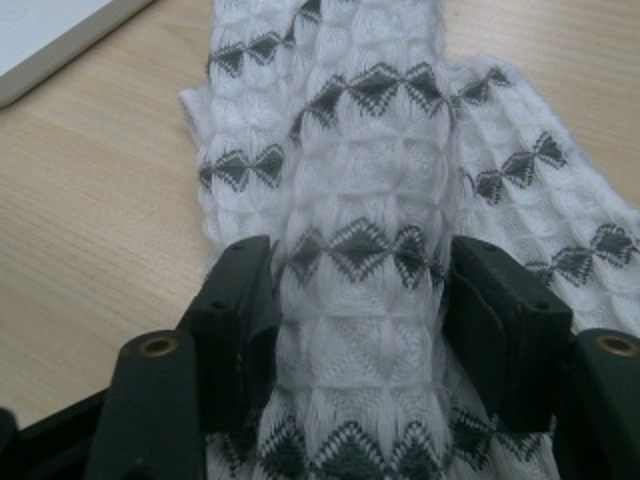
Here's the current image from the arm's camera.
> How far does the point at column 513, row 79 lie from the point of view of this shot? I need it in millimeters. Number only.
150
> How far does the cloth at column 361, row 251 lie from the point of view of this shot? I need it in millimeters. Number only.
83
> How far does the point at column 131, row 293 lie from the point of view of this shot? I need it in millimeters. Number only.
120
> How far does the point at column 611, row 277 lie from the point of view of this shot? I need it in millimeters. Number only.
113
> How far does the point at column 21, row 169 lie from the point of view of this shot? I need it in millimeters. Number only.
147
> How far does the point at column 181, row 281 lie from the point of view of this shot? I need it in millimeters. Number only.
122
